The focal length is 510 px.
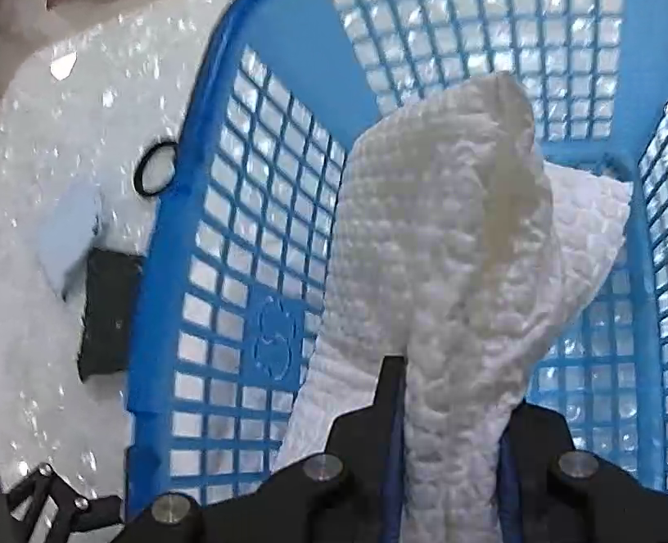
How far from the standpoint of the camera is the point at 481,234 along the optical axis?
0.100m

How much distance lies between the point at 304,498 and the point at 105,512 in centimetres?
24.1

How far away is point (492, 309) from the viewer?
0.099 m

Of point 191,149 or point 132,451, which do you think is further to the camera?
point 191,149

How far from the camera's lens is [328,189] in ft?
0.794

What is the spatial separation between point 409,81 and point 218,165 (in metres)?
0.096

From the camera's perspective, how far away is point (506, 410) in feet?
0.311

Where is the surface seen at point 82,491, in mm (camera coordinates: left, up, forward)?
(195, -160, 313)

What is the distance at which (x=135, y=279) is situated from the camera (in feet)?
1.070

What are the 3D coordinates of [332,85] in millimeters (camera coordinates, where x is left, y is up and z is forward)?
(3, 82, 214)

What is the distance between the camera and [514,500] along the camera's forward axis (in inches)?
3.01

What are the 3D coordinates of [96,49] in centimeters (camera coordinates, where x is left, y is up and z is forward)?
(28.1, 23.6, 48.2)

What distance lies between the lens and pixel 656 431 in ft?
0.607

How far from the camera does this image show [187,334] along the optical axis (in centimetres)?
18.1

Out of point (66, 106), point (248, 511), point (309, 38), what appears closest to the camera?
point (248, 511)

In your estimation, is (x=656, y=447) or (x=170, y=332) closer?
(x=170, y=332)

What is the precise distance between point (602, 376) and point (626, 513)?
164 millimetres

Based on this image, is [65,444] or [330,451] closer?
[330,451]

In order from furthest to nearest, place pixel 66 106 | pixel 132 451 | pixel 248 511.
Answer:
pixel 66 106 > pixel 132 451 > pixel 248 511

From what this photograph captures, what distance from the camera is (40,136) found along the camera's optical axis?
1.548ft

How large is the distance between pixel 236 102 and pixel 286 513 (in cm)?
15.4

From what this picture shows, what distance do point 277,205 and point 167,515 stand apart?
0.160 meters

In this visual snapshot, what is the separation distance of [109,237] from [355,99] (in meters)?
0.241
